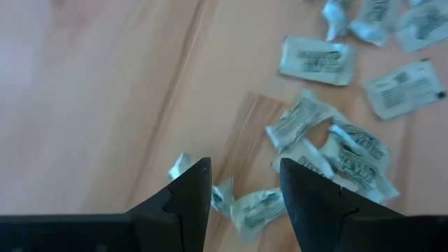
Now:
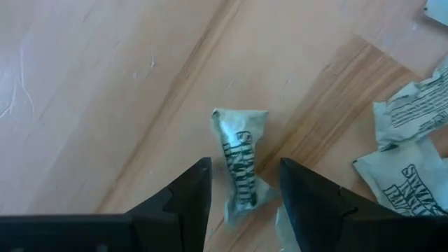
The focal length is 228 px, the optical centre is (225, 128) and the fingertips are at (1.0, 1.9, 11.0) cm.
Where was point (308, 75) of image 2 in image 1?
[229, 120]
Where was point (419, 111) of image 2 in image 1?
[293, 125]
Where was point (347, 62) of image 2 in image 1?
[249, 106]
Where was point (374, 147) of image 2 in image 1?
[277, 152]
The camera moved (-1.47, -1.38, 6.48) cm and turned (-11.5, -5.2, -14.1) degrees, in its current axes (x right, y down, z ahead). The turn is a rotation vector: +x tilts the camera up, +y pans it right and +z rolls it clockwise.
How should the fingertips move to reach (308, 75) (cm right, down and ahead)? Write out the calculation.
Same point in image 1: (229, 120)
Lens distortion: small
With the camera's turn undone = (229, 120) rotated by (11.5, 5.2, 14.1) degrees = (258, 77)
Shift in x = 258 - 308 = -50 px
Pixels from centre = 258 - 225 = 33 px
Depth = (focal length · move right - pixels from centre · move ahead) / shift = (228 · (-1.47) - 33 · 6.48) / (-50) = (-335.16 - 213.84) / (-50) = -549 / (-50) = 11.0 cm
Right of the camera = (x - centre x) · depth / focal length = (308 - 225) · 11.0 / 228 = 4.0 cm
Down from the camera = (y - centre y) · depth / focal length = (75 - 128) · 11.0 / 228 = -2.6 cm
From the fingertips = (right, down, depth) - fingertips = (4.0, -2.6, 11.0) - (1.0, 1.9, 11.0) = (3.0, -4.5, 0.0) cm
Would the fingertips close on that exact spot? no
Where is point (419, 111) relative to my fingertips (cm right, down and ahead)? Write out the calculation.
Same point in image 1: (293, 125)
Lens distortion: small
With the camera's turn undone = (293, 125) rotated by (11.5, 5.2, 14.1) degrees = (322, 98)
Shift in x = 322 - 419 = -97 px
Pixels from centre = 322 - 225 = 97 px
Depth = (focal length · move right - pixels from centre · move ahead) / shift = (228 · (-1.47) - 97 · 6.48) / (-97) = (-335.16 - 628.56) / (-97) = -963.72 / (-97) = 9.9 cm
Right of the camera = (x - centre x) · depth / focal length = (419 - 225) · 9.9 / 228 = 8.4 cm
Down from the camera = (y - centre y) · depth / focal length = (111 - 128) · 9.9 / 228 = -0.7 cm
From the fingertips = (right, down, depth) - fingertips = (8.4, -0.7, 9.9) - (1.0, 1.9, 11.0) = (7.4, -2.6, -1.1) cm
Would the fingertips close on that exact spot? no
